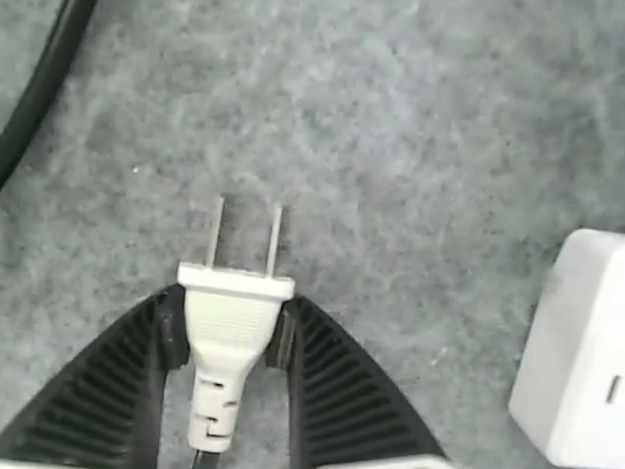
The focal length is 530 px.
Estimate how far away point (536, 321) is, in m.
0.120
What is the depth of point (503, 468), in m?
0.131
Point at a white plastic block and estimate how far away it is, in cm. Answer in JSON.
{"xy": [572, 350], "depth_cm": 11.0}
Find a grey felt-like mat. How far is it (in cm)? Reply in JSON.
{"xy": [437, 79], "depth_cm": 10.3}
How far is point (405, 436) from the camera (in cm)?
8.4
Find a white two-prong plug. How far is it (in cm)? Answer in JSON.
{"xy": [226, 339], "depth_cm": 11.2}
